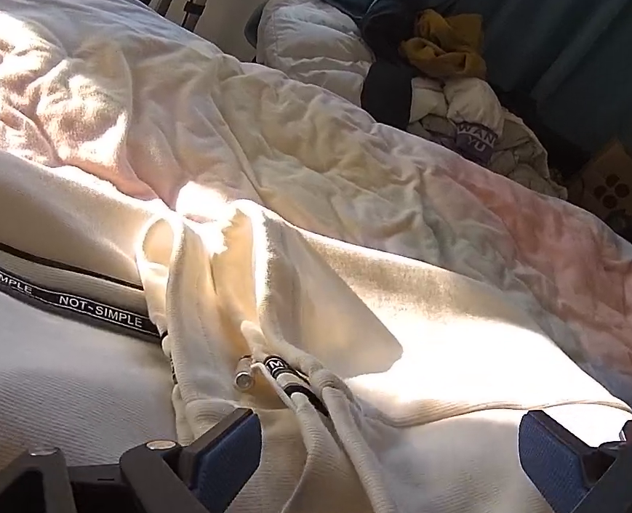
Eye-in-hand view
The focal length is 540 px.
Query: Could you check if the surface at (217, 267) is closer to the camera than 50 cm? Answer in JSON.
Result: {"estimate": true}
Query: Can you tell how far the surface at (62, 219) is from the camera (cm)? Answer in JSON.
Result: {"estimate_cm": 24.8}
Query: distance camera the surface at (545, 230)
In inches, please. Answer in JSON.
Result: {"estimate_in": 25.2}
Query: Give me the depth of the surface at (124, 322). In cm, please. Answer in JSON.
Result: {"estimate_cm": 23.7}
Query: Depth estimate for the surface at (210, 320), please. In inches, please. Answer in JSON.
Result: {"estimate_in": 9.8}
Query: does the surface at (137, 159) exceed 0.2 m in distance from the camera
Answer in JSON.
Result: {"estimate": true}
